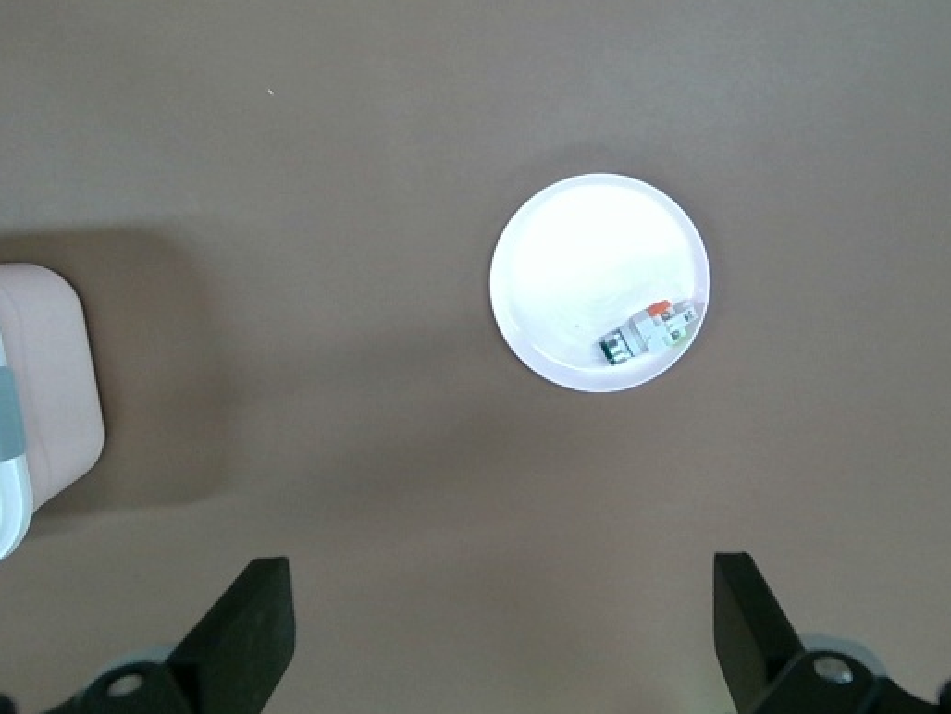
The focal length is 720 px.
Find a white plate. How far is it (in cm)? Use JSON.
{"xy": [596, 248], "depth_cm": 60.8}
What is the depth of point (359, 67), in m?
0.592
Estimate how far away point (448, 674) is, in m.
0.673
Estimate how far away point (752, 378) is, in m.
0.625
